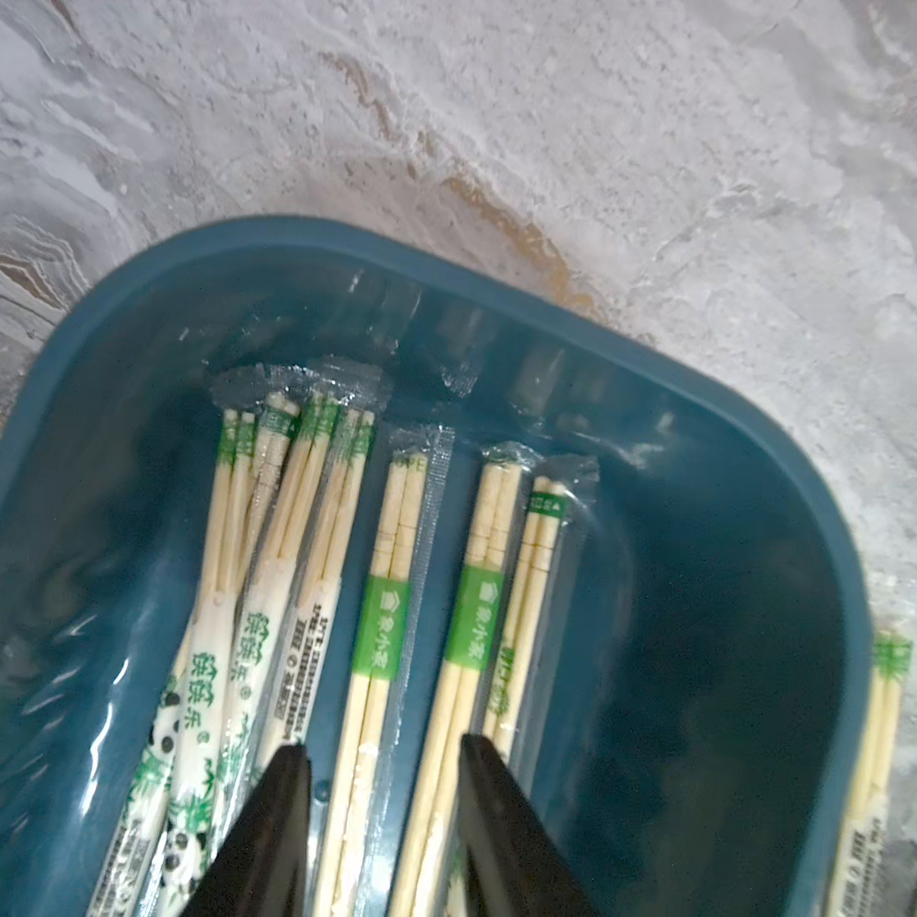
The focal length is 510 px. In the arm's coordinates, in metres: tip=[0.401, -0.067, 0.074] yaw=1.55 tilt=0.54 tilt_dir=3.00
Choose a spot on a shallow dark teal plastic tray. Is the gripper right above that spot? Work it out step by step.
Shallow dark teal plastic tray: pixel (704, 720)
Going straight down, the gripper lands at: (369, 669)
Gap right in the picture ≈ 0.077 m
Gap up in the picture ≈ -0.003 m
Picture right, in the arm's axes = (cos(yaw), sin(yaw)) = (cos(1.55), sin(1.55)) = (0.021, 1.000)
Picture up, in the arm's axes = (-sin(yaw), cos(yaw)) = (-1.000, 0.021)
Move = gap right · picture right + gap up · picture up = 0.077 · (0.021, 1.000) + (-0.003) · (-1.000, 0.021) = (0.005, 0.077) m
New position = tip + move = (0.401, -0.067) + (0.005, 0.077) = (0.406, 0.010) m
Distance to move = √(0.005² + 0.077²) = 0.077 m
Lined up (within 0.02 m)? 0.077 ≥ 0.02, so no
